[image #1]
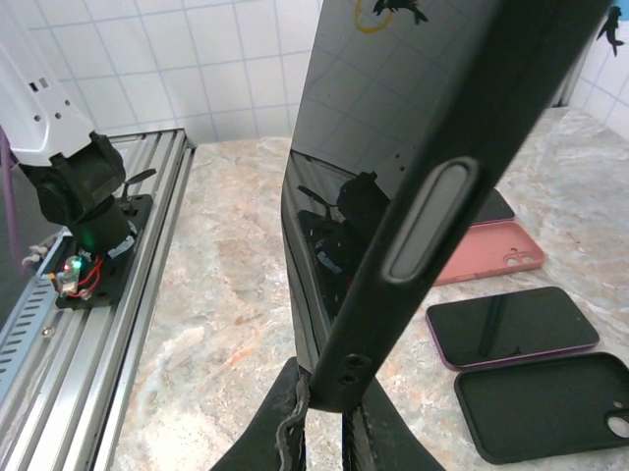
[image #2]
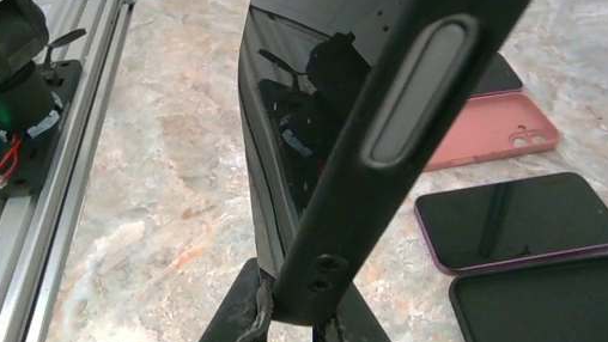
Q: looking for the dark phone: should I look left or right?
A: Right
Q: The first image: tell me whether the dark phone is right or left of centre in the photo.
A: Right
